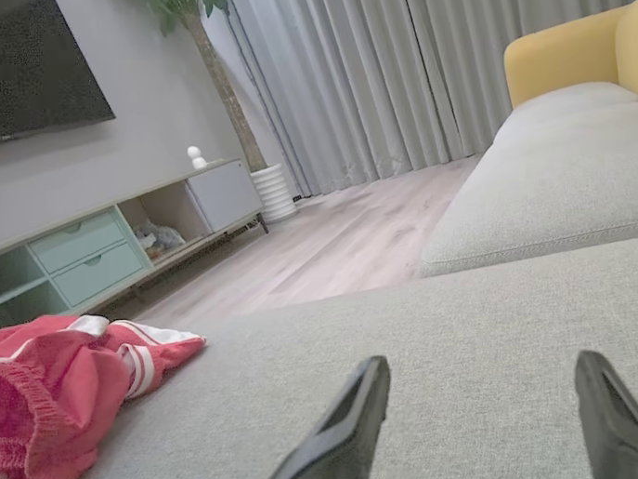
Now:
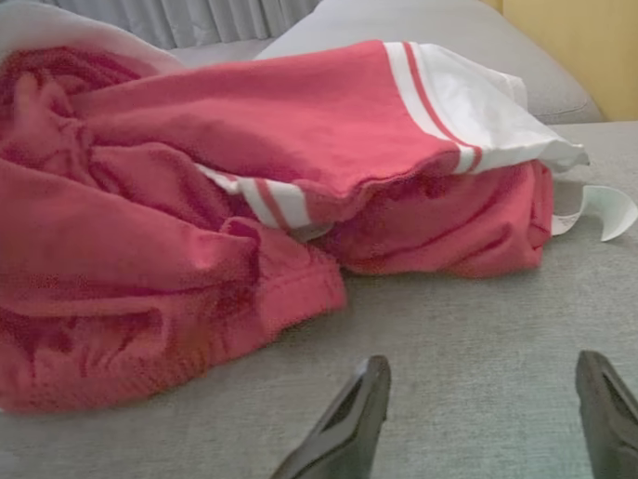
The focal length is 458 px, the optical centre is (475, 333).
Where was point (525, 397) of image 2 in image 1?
out of view
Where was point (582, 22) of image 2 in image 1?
out of view
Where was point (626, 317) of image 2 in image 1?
out of view
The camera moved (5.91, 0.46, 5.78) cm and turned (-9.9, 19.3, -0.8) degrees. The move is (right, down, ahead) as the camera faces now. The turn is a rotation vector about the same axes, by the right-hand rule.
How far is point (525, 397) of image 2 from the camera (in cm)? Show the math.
Same point in image 1: out of view, so can't triangulate
Depth by eye ≈ 16.6 cm
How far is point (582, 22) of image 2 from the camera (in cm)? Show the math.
Same point in image 1: out of view, so can't triangulate
Depth by eye ≈ 69.5 cm
